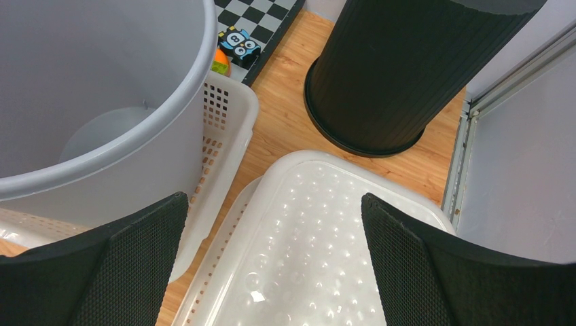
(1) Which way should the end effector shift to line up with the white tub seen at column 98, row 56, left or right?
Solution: Left
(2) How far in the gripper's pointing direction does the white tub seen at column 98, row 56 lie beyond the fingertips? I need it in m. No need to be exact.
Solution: 0.24 m
